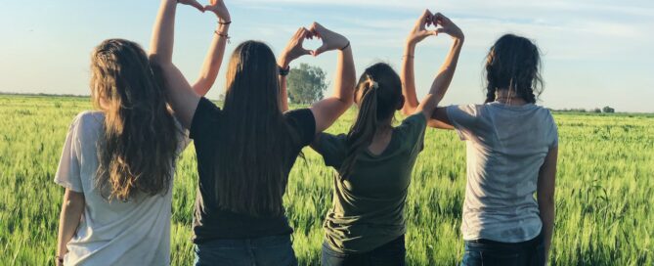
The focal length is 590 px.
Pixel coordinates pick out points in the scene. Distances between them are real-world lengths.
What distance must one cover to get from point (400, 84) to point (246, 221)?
2.73 ft

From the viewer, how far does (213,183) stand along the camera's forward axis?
213 cm

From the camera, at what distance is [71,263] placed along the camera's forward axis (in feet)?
7.09

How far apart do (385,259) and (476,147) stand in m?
0.60

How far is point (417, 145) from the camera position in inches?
96.0

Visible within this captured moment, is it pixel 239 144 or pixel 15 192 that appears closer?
pixel 239 144

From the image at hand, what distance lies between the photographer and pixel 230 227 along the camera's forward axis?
2121mm

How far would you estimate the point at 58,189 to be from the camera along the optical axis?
5590 millimetres

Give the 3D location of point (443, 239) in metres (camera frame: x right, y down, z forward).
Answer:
(0.78, 0.72, 3.96)

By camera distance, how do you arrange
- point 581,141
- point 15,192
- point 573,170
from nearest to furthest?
1. point 15,192
2. point 573,170
3. point 581,141

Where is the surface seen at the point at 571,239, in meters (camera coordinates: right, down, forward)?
(1.76, 0.77, 4.24)

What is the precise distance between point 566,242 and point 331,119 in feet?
8.85

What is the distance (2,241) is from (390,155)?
3.28 meters

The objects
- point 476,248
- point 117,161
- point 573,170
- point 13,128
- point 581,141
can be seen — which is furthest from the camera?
point 581,141

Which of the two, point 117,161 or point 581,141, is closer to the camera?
point 117,161

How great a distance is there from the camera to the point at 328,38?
8.13 ft

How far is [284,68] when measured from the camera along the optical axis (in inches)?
98.5

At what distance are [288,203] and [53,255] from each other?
78.1 inches

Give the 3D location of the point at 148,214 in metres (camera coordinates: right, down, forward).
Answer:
(-0.68, 0.31, 2.22)

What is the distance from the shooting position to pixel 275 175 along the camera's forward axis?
213cm

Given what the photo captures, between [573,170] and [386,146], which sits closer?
[386,146]

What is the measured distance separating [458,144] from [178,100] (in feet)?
40.6

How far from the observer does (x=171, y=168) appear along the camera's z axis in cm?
225
